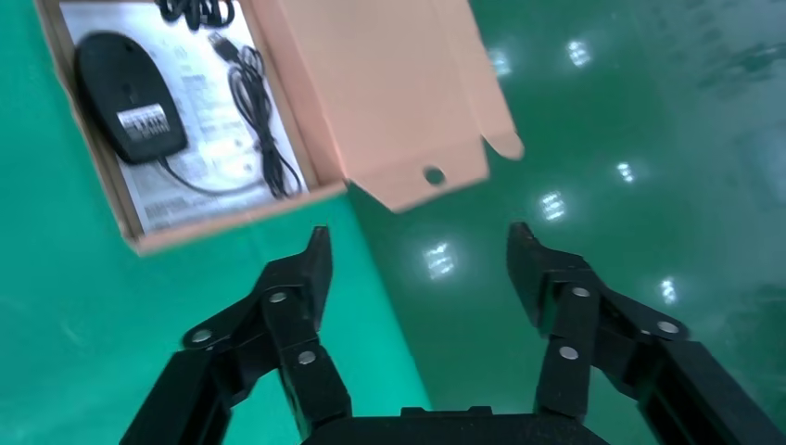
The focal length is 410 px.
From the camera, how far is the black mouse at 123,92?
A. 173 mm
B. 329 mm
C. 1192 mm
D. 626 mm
B
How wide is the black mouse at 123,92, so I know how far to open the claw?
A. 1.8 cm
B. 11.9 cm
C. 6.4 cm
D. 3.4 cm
C
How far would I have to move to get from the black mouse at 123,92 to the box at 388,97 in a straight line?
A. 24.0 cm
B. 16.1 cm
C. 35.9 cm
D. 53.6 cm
A
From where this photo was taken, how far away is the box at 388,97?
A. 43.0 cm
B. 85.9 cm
A
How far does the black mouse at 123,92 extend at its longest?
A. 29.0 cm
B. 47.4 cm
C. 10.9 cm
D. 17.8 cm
C
